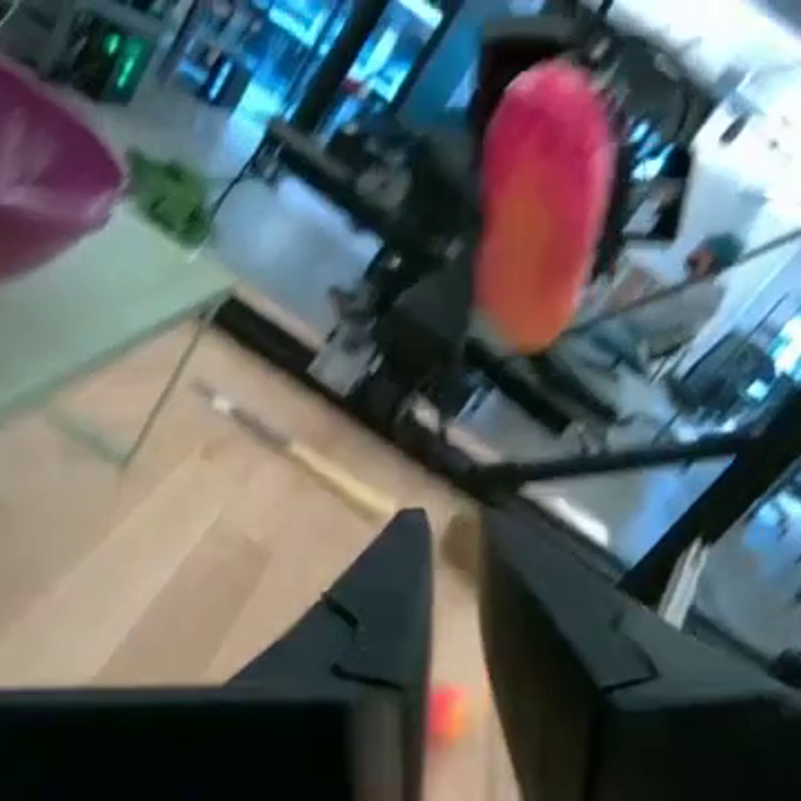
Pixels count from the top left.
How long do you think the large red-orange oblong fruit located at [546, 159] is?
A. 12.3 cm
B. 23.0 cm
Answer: A.
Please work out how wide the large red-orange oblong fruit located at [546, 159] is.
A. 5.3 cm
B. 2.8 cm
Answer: A.
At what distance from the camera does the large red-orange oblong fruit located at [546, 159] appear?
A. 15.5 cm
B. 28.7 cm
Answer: B.
